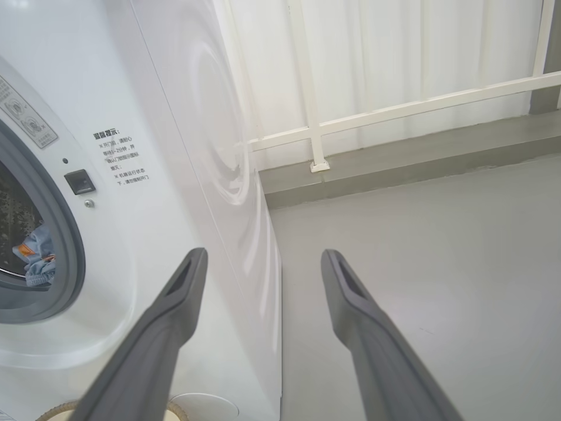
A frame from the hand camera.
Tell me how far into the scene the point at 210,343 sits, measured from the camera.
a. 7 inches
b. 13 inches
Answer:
b. 13 inches
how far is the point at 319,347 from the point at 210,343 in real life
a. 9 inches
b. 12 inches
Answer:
b. 12 inches
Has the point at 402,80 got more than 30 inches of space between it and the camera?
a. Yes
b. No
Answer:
a. Yes
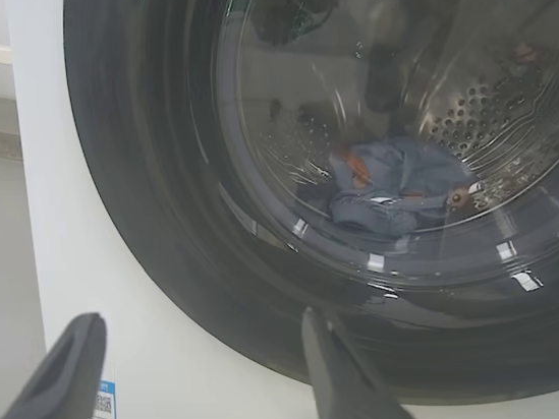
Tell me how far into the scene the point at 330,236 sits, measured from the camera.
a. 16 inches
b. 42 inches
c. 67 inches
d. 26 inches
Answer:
a. 16 inches
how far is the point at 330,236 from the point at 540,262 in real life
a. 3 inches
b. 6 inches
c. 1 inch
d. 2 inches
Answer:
b. 6 inches
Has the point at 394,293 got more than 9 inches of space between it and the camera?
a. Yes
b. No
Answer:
a. Yes
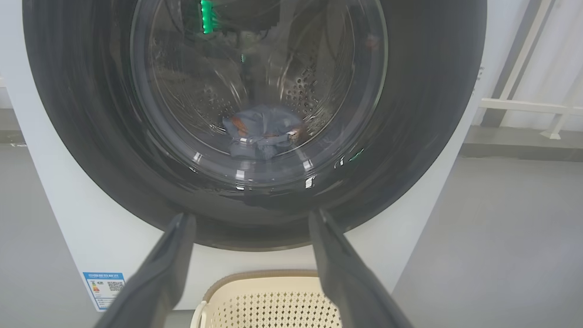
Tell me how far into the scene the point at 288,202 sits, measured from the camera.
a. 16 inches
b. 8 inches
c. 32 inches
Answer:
a. 16 inches
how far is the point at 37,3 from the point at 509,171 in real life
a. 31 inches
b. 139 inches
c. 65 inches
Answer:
c. 65 inches
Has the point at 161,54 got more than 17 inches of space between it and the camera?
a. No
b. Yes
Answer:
a. No
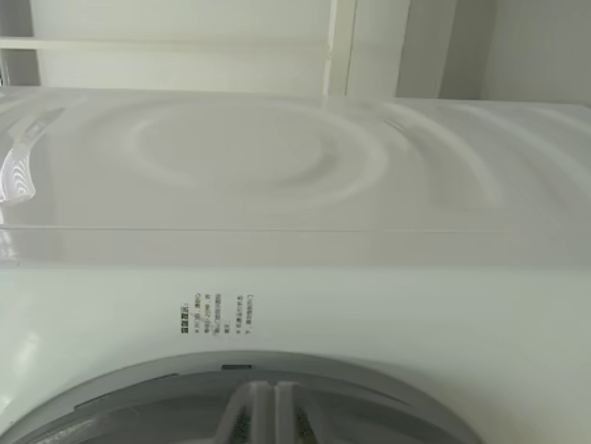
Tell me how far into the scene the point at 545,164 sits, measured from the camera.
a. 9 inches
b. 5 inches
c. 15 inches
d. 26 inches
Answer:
d. 26 inches
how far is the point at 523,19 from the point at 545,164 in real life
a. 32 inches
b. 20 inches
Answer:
b. 20 inches
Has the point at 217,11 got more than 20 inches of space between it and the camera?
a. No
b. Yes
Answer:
b. Yes
